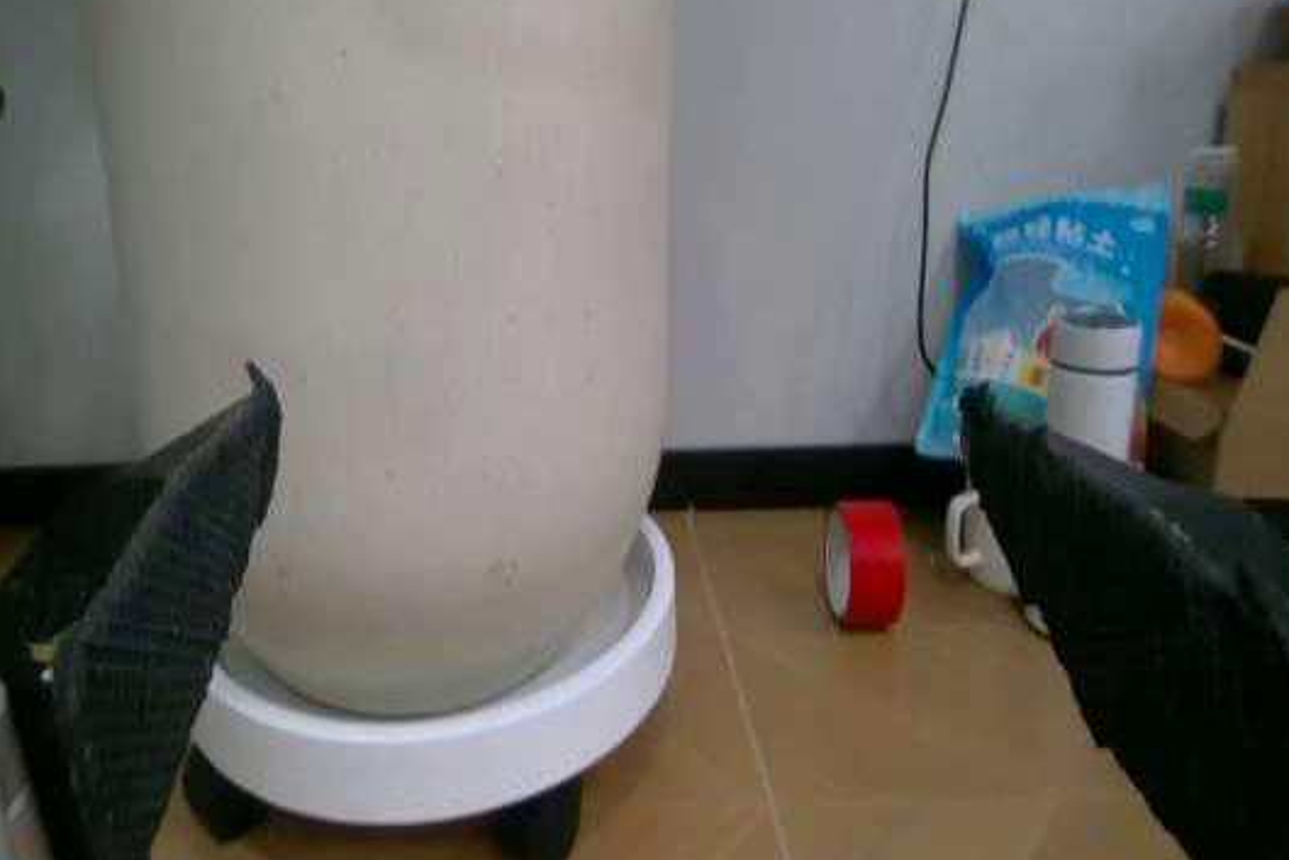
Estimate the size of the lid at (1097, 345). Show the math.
Real size: about 5.1 cm
Edges: (1097, 310), (1097, 371)
Size in the image = 371 - 310 = 61 px
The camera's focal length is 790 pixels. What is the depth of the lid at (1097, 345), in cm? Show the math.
Distance from the camera = focal length * real size / size in the image = 790 * 5.1 / 61 = 66.0 cm
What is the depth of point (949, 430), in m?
0.838
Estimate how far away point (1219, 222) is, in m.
0.827
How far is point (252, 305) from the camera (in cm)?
42.0
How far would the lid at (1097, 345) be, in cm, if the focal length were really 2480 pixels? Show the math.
Distance from the camera = focal length * real size / size in the image = 2480 * 5.1 / 61 = 207.3 cm
